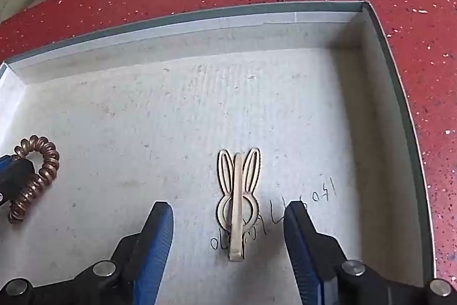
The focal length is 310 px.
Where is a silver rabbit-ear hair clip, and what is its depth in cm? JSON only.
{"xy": [239, 174], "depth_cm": 14.9}
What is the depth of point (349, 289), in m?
0.069
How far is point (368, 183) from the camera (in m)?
0.133
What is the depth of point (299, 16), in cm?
16.6
